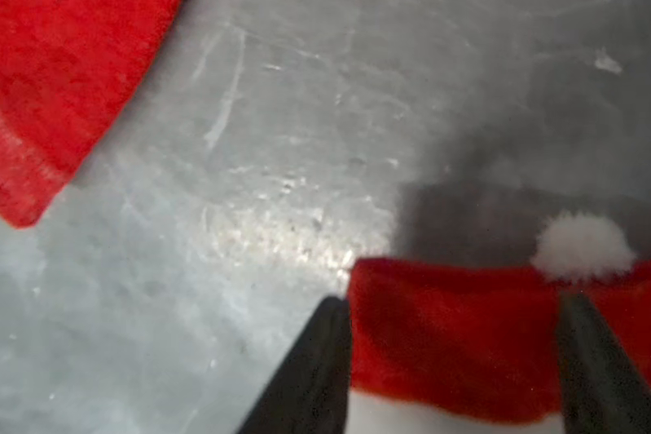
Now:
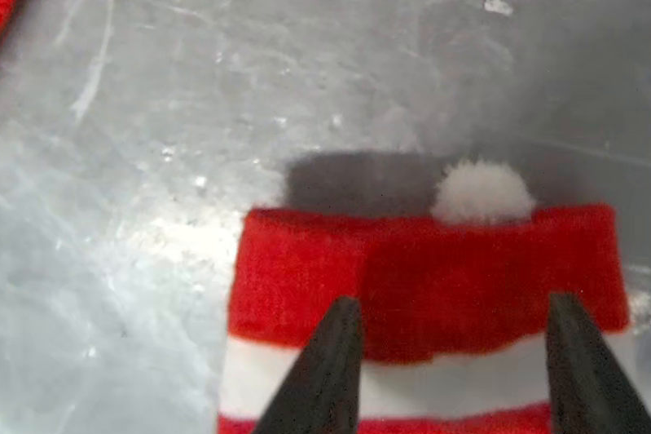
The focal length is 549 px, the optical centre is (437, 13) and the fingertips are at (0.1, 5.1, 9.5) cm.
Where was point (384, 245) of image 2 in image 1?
[485, 294]
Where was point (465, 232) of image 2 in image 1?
[567, 284]
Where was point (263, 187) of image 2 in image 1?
[374, 224]
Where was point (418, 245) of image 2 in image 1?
[519, 296]
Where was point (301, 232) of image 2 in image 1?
[408, 279]
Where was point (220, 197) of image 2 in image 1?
[334, 231]
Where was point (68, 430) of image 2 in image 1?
[189, 433]
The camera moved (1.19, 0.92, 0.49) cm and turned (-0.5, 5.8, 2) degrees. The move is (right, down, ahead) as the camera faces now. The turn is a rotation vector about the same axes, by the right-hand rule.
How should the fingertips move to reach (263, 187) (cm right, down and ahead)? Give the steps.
Same point in image 1: (374, 224)
Lens distortion: small
With the camera's turn undone = (374, 224) rotated by (0.5, -5.8, -2) degrees = (325, 225)
Parallax in x = 325 - 263 = 62 px
Pixels from centre = 325 - 437 = -112 px
Depth = (focal length * move right - pixels from centre * move ahead) / parallax = (549 * 1.19 - (-112) * 0.49) / 62 = (653.31 - (-54.88)) / 62 = 708.19 / 62 = 11.4 cm
Right of the camera ~ -3.6 cm
Down from the camera ~ 3.4 cm
From the fingertips = (right, down, depth) - fingertips = (-3.6, 3.4, 11.4) - (0.1, 5.1, 9.5) = (-3.7, -1.7, 1.9) cm
If I closed now, would that point be between the fingertips? no
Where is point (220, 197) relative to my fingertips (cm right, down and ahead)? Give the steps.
Same point in image 1: (334, 231)
Lens distortion: small
With the camera's turn undone = (334, 231) rotated by (0.5, -5.8, -2) degrees = (283, 235)
Parallax in x = 283 - 220 = 63 px
Pixels from centre = 283 - 437 = -154 px
Depth = (focal length * move right - pixels from centre * move ahead) / parallax = (549 * 1.19 - (-154) * 0.49) / 63 = (653.31 - (-75.46)) / 63 = 728.77 / 63 = 11.6 cm
Right of the camera ~ -4.6 cm
Down from the camera ~ 3.7 cm
From the fingertips = (right, down, depth) - fingertips = (-4.6, 3.7, 11.6) - (0.1, 5.1, 9.5) = (-4.7, -1.4, 2.1) cm
If I closed now, would that point be between the fingertips? no
